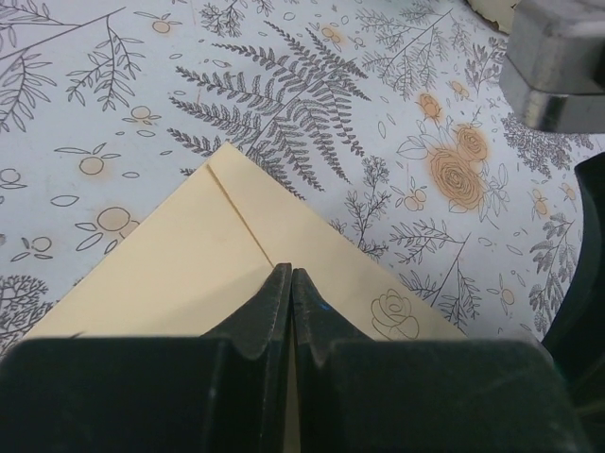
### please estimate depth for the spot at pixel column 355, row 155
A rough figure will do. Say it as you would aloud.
twenty centimetres

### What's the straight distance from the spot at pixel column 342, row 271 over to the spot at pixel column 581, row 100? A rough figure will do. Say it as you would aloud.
eleven centimetres

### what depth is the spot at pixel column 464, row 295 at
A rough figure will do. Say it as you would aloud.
twenty centimetres

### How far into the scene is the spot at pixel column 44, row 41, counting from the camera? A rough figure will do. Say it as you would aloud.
sixteen centimetres

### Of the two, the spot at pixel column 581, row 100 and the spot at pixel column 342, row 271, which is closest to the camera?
the spot at pixel column 581, row 100

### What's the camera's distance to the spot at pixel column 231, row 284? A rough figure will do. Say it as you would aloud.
fifteen centimetres

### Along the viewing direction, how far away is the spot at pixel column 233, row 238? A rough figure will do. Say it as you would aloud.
fifteen centimetres

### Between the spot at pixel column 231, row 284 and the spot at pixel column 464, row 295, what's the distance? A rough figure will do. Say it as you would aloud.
thirteen centimetres

